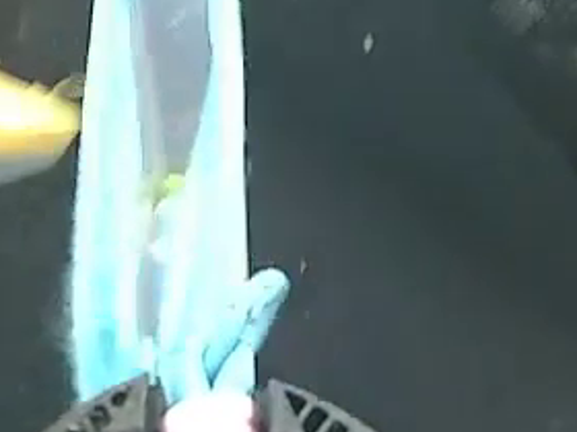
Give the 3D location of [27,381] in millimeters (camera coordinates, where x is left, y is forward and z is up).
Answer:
(97, 345, -62)

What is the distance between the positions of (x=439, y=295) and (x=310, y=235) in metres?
0.068

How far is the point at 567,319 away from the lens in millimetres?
462

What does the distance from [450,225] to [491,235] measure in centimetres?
2.3

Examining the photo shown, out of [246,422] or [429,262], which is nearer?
[246,422]

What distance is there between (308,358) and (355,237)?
0.072m

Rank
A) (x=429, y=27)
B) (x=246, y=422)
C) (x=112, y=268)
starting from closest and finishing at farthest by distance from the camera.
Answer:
(x=246, y=422) → (x=112, y=268) → (x=429, y=27)

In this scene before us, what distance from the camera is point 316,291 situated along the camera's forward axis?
416 millimetres

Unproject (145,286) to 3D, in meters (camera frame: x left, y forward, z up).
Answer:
(0.024, 0.159, -0.012)

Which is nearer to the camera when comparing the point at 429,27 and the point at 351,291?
the point at 351,291

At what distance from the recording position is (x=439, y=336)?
0.427 meters

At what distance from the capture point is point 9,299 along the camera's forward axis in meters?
0.359

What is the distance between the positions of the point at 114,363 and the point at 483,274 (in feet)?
1.077

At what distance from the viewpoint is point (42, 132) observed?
168mm

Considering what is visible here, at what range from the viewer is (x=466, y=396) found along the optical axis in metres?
0.415

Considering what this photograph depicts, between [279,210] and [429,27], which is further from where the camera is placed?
[429,27]

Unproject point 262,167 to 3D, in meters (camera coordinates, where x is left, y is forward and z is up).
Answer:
(0.012, 0.443, 0.023)

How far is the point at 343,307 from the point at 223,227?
0.862ft

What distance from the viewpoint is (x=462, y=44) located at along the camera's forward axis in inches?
21.59

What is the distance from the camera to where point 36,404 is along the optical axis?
341mm

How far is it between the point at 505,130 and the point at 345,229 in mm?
134

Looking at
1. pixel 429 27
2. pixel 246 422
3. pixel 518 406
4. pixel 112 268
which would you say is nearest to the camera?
pixel 246 422

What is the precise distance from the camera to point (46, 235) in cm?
38.0
